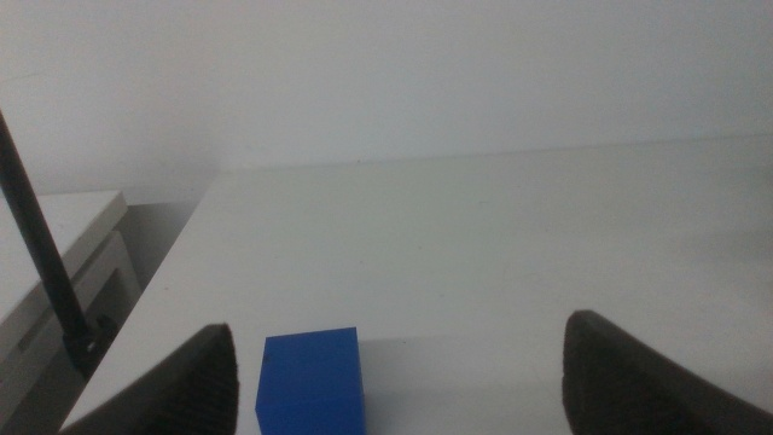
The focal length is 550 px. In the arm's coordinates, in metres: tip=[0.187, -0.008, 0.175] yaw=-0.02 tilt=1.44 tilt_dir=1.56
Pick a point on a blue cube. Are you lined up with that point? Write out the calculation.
Blue cube: at (311, 381)
Spot straight below the gripper: below the picture
Error right in the picture: about -0.048 m
Error up in the picture: about 0.116 m
Picture right, in the arm's axes = (cos(yaw), sin(yaw)) = (cos(-0.02), sin(-0.02)) = (1.000, -0.020)
Picture up, in the arm's axes = (-sin(yaw), cos(yaw)) = (0.020, 1.000)
Move = error right * picture right + error up * picture up = -0.048 * (1.000, -0.020) + 0.116 * (0.020, 1.000) = (-0.046, 0.117) m
Goal = tip + move = (0.187, -0.008) + (-0.046, 0.117) = (0.141, 0.109) m
Length of the move = sqrt((-0.046)^2 + 0.117^2) = 0.126 m
Lined up (within 0.02 m)? 0.126 >= 0.02, so no
